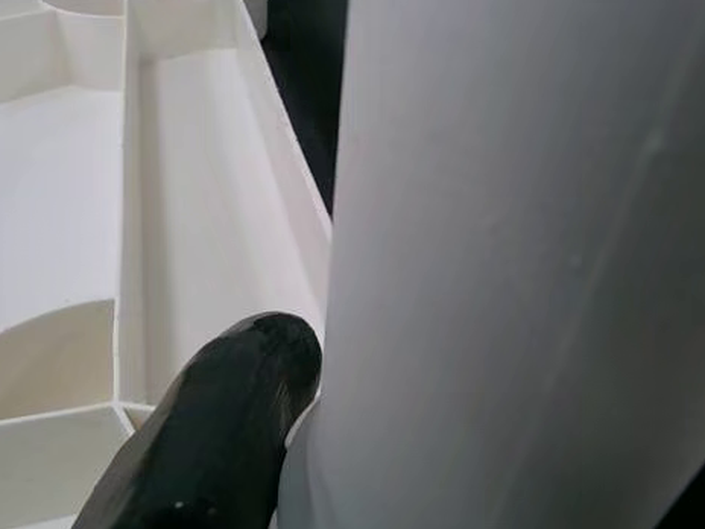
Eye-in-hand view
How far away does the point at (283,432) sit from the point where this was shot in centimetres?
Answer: 7.1 cm
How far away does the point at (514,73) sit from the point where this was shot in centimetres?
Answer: 4.2 cm
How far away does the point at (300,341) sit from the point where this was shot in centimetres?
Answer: 8.3 cm
